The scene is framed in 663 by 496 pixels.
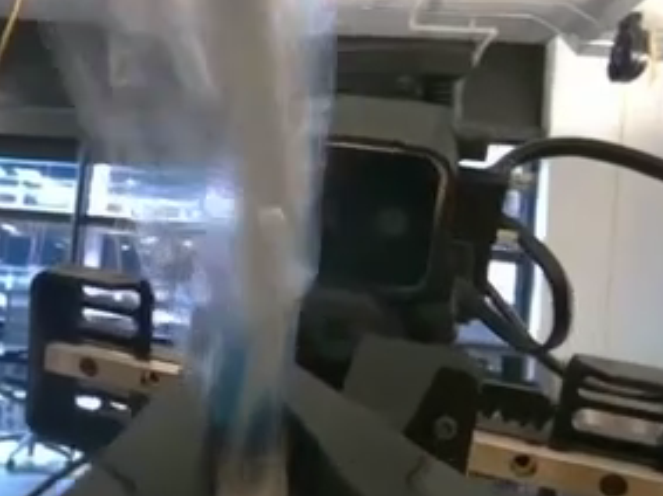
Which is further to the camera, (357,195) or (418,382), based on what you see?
(357,195)

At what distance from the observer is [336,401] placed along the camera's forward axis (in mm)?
93

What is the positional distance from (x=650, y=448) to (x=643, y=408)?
0.011 metres

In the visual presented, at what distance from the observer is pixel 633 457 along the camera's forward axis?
201 mm

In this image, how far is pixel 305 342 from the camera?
0.692ft

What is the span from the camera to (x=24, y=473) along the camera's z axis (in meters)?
4.193

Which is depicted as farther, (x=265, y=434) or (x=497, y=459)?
(x=497, y=459)

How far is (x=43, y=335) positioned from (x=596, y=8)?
4881mm

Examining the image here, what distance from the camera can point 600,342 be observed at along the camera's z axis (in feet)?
15.706

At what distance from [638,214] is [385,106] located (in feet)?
16.231

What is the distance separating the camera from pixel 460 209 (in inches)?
8.44

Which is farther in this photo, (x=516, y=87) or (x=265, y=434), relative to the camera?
(x=516, y=87)

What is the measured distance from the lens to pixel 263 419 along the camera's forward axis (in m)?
0.095

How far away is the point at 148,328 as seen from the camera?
0.725 feet

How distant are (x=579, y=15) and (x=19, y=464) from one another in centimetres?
424.8

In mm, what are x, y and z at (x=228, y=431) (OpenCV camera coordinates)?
(-13, 23, 94)

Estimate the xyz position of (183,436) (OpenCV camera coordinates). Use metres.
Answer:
(-0.016, 0.020, 0.078)
